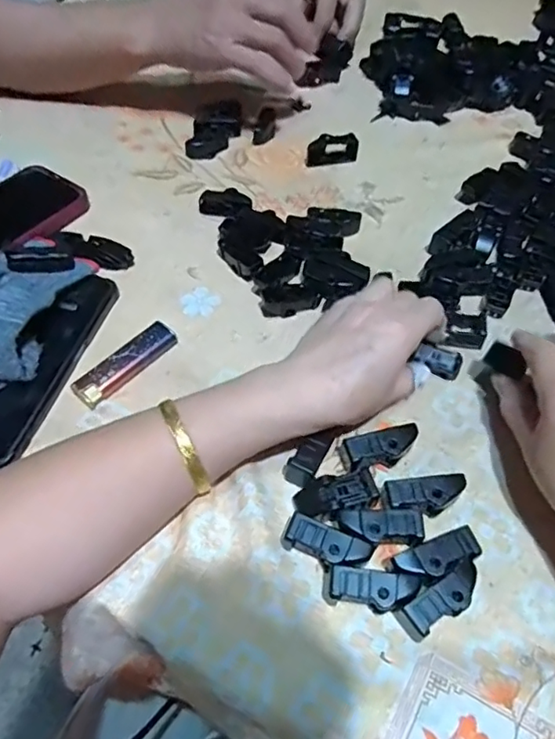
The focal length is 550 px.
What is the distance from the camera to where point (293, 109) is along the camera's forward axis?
58.3 cm

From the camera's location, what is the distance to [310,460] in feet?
1.099

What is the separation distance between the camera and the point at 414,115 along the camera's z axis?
1.915 feet

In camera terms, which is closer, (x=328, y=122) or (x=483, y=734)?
(x=483, y=734)

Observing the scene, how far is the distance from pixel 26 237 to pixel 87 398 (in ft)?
0.545

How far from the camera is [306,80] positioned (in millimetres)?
625

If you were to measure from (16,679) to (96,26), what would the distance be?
1.029m

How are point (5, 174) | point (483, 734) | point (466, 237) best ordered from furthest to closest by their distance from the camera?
point (5, 174)
point (466, 237)
point (483, 734)

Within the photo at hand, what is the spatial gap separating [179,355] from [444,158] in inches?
13.29

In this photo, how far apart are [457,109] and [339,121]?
0.127m

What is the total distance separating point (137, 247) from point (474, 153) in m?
0.342

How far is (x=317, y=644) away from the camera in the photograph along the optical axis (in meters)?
0.291

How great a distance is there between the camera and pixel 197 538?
1.043 ft

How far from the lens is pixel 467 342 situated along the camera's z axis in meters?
0.399

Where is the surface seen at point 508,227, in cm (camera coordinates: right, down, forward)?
(19.4, -12.0, 46.5)

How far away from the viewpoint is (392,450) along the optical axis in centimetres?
33.9

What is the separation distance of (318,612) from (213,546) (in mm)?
70

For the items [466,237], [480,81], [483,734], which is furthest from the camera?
[480,81]

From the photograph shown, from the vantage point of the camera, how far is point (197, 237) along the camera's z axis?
1.548 ft

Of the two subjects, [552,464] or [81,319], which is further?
[81,319]

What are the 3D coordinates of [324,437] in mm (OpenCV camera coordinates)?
(29, 42, 343)

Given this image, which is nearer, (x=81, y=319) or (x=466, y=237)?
(x=81, y=319)

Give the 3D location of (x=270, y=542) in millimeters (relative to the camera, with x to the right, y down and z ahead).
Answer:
(-4, 99, 317)
